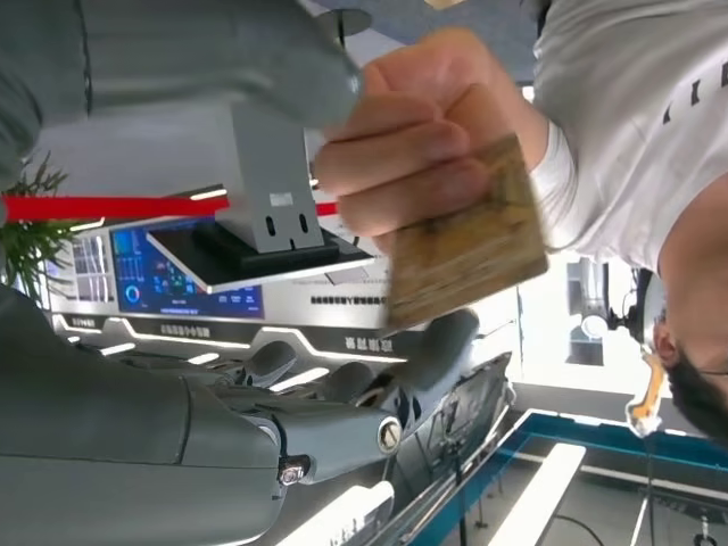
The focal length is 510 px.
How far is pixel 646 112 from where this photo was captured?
22.02 inches

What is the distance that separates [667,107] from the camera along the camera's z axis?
0.556 m

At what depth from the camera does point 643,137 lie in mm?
569

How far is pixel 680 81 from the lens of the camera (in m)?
0.545

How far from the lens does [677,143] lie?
1.849 ft

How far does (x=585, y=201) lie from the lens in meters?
0.612

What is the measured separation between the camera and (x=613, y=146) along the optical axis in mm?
578

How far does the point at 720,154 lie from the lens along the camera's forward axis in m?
0.554

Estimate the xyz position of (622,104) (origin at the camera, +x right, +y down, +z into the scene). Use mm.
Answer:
(279, -183, 565)

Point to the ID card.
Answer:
[466, 239]
